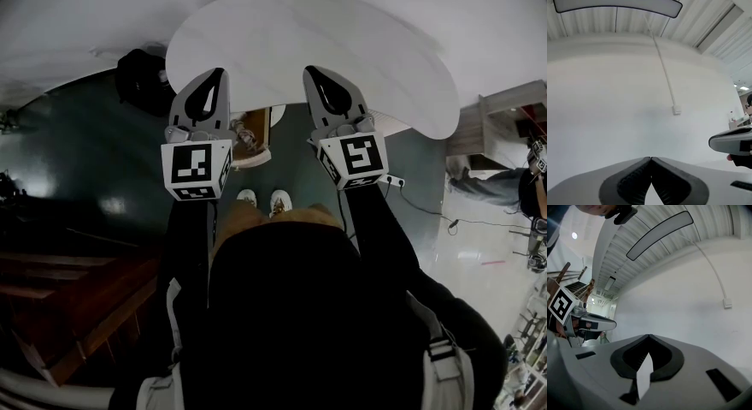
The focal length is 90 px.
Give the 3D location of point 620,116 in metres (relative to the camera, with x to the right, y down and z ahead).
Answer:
(-0.248, 0.115, 0.731)

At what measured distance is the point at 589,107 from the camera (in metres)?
0.691

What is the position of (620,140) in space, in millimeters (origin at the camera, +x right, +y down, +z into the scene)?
(-232, 297, 659)

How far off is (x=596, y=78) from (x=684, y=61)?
1.183 m

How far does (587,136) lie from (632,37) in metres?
1.378

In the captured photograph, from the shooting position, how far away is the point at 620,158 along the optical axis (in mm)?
602

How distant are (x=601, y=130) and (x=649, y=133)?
38.9cm

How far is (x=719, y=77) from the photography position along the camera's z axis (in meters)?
1.431

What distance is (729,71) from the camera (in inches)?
69.82

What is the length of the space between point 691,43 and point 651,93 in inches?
58.86

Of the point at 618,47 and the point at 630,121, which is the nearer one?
the point at 630,121

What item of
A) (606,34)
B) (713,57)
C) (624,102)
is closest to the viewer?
(624,102)

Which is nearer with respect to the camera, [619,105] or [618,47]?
[619,105]

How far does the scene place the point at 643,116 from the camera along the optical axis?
2.572 feet

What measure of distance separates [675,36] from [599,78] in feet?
4.753

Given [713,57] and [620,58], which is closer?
[620,58]

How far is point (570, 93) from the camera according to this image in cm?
68.2

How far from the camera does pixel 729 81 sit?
60.25 inches

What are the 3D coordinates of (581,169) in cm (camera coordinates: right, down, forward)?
(-52.8, 49.3, 48.6)

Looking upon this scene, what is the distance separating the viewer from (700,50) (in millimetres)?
1585

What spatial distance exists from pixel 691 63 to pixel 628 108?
118.5 cm

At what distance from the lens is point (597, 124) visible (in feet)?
2.162

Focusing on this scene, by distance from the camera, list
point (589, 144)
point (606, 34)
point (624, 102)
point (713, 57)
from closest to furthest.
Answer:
point (589, 144) → point (624, 102) → point (606, 34) → point (713, 57)
